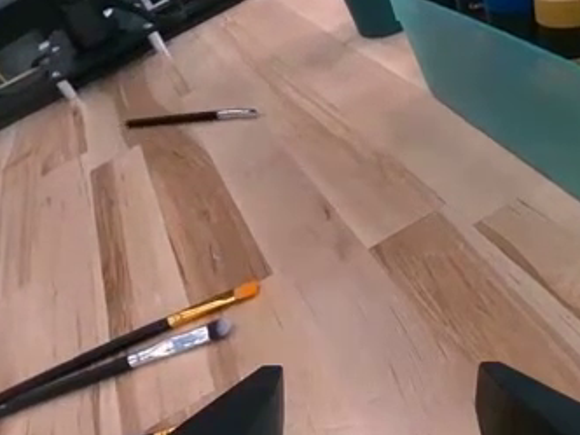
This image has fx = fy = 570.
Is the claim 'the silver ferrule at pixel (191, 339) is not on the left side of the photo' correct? no
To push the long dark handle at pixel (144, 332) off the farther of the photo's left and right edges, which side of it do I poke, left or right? left
